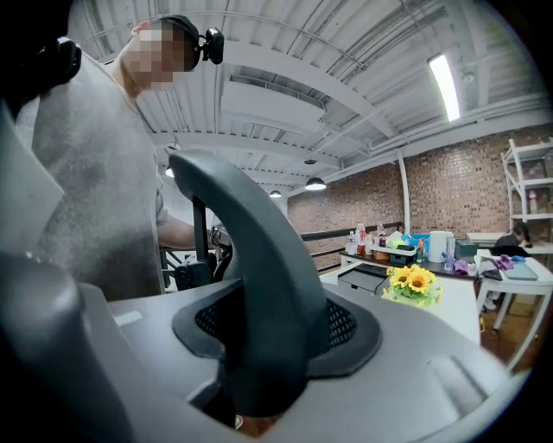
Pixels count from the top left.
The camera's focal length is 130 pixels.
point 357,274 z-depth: 0.6 metres
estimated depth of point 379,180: 2.7 metres
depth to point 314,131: 2.1 metres
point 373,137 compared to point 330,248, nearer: Point 373,137
